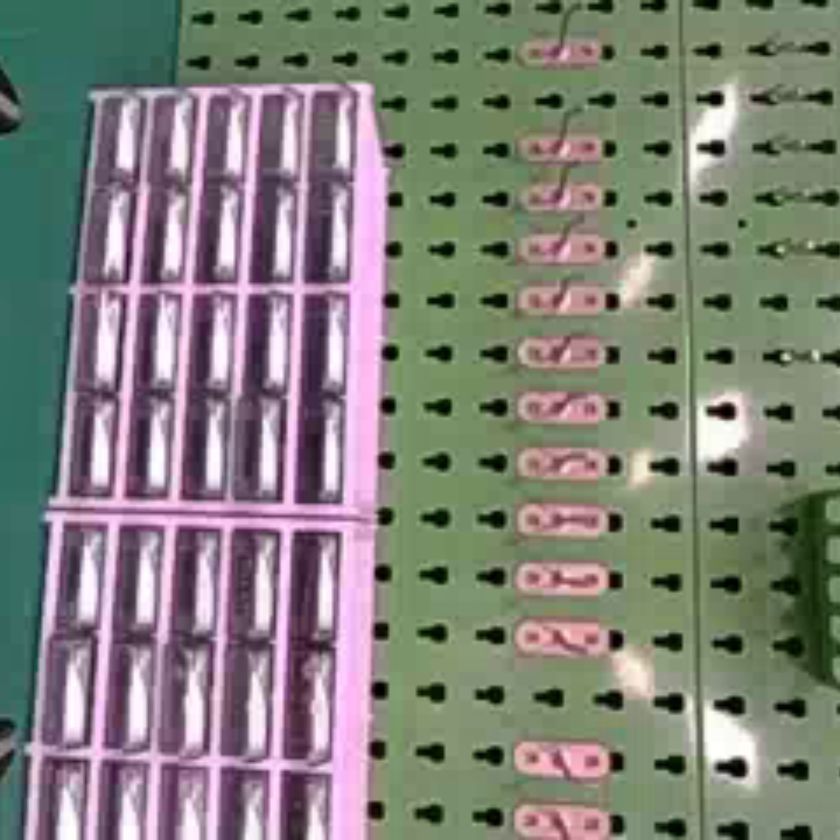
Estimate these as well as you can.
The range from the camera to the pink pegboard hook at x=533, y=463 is 0.666 metres.
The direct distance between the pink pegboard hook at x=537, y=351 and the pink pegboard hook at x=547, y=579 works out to 0.201 metres.
